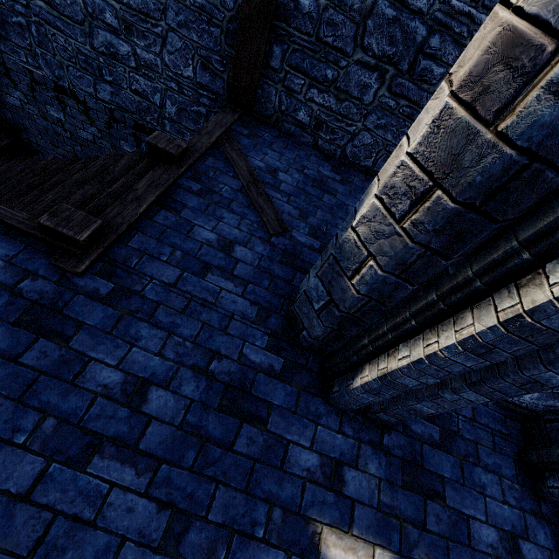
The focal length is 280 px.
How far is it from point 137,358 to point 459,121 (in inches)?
89.2

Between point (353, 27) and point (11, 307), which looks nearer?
point (11, 307)

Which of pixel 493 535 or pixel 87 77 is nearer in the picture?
pixel 493 535

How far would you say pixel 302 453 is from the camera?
2.00 meters

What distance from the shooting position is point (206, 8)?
11.6ft

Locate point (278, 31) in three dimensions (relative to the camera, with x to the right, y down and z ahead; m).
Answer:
(-0.02, -3.10, 3.49)

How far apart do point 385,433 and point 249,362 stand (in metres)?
1.25

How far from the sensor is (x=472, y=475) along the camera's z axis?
7.56 feet

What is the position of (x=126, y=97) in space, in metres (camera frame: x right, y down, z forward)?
(-2.60, -3.08, 4.73)

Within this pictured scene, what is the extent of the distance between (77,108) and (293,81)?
165 inches

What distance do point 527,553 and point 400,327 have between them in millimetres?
2236

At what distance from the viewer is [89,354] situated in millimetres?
1931

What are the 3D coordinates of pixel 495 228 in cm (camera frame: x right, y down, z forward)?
(92, -22, 120)

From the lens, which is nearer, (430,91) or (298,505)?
(298,505)

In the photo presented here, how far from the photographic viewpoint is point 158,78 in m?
4.34

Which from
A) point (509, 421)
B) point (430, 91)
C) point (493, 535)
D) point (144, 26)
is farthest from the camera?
point (144, 26)

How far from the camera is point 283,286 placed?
2.75 metres

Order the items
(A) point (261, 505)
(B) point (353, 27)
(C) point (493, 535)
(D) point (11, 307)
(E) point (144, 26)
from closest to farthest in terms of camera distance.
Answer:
(A) point (261, 505) → (D) point (11, 307) → (C) point (493, 535) → (B) point (353, 27) → (E) point (144, 26)

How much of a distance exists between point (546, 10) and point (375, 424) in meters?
2.46

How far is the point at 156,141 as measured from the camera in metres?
3.03

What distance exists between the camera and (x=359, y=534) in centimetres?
185

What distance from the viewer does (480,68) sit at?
0.95m

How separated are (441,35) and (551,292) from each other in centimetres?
361
